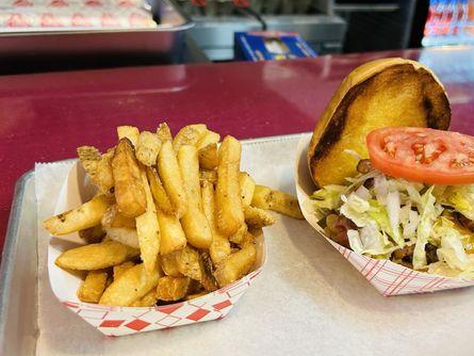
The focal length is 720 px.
How much distance lies between the tomato slice at (x=431, y=156) and the burger in paper boat at (x=409, y=187), point to point (mm)? Format: JSON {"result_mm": 25}
